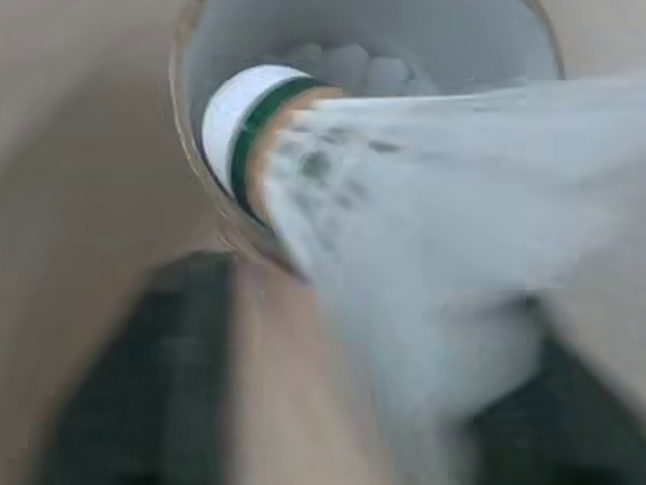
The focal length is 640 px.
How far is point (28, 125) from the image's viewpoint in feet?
0.83

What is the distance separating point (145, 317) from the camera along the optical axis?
75mm

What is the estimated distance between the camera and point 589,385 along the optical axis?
70 millimetres

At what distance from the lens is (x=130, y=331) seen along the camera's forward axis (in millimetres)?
73
